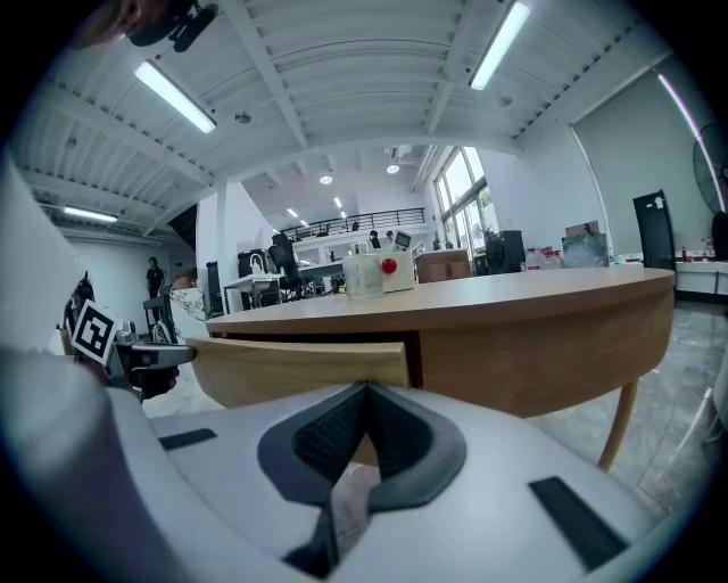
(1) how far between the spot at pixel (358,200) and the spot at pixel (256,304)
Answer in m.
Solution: My estimate is 6.02 m.
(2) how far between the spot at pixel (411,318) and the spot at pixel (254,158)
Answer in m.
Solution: My estimate is 3.49 m.
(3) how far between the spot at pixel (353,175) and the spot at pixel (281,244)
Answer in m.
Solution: My estimate is 5.58 m.
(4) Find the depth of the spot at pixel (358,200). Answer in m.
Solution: Somewhere near 6.33 m.
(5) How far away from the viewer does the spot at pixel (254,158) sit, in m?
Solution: 2.05 m from the camera.
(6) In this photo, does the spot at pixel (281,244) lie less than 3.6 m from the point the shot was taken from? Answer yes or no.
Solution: yes
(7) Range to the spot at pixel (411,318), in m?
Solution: It's roughly 0.13 m from the lens.
